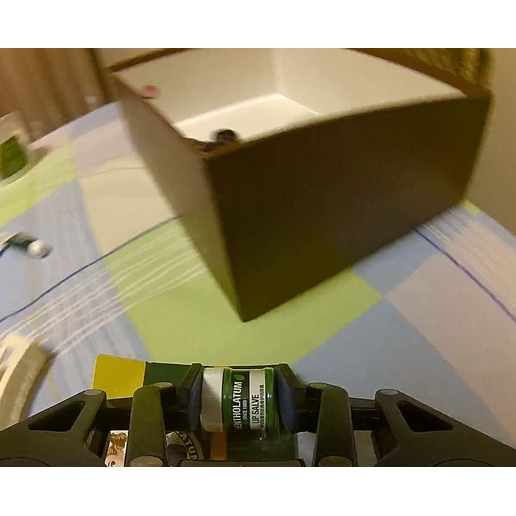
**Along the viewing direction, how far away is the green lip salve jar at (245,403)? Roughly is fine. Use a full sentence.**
The distance from the camera to the green lip salve jar at (245,403) comes out to 113 millimetres.

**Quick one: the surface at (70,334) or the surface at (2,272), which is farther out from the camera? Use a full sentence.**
Between the surface at (70,334) and the surface at (2,272), the one that lies farther from the camera is the surface at (2,272).

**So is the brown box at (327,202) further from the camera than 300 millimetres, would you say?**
no

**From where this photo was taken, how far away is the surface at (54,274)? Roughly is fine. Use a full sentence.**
The surface at (54,274) lies at roughly 250 millimetres from the camera.

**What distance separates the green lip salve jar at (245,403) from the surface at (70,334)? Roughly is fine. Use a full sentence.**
The distance from the green lip salve jar at (245,403) to the surface at (70,334) is 162 millimetres.

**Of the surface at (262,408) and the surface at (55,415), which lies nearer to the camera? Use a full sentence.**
Depth-wise, of the surface at (262,408) and the surface at (55,415), the nearer is the surface at (55,415).

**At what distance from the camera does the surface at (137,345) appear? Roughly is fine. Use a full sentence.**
The camera depth at the surface at (137,345) is 195 millimetres.

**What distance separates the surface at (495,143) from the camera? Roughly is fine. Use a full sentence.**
The distance from the camera to the surface at (495,143) comes out to 539 millimetres.

